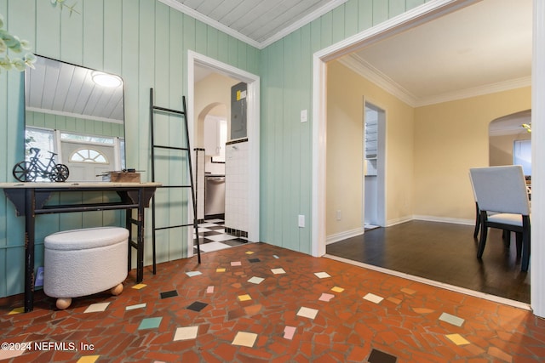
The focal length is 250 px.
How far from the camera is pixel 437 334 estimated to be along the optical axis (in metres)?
1.20

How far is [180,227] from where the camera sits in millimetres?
2348

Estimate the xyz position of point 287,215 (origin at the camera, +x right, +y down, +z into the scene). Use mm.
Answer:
(163, 373, 2727)

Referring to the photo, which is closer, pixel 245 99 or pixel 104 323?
pixel 104 323

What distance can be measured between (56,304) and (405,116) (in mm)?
5737

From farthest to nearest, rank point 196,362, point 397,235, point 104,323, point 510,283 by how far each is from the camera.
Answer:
1. point 397,235
2. point 510,283
3. point 104,323
4. point 196,362

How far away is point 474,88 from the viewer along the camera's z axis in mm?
4648

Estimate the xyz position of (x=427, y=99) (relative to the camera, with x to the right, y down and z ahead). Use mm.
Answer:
(3231, -1718, 5176)

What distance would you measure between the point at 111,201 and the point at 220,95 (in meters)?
2.61

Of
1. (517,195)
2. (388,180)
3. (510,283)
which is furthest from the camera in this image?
(388,180)

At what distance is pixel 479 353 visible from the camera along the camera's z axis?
3.52ft

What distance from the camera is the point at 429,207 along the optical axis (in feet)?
16.8

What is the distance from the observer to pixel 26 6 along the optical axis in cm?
165

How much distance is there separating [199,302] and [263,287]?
0.43 m

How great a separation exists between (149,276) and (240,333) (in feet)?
3.53

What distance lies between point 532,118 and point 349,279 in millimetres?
1497

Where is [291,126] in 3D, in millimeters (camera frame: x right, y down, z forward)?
(208, -601, 2703)

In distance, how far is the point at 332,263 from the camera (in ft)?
7.38

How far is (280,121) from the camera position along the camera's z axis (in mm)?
2818

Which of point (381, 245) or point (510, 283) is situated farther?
point (381, 245)

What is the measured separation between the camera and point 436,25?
277cm

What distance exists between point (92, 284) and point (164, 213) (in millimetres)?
847

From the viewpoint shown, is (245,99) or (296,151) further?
(245,99)
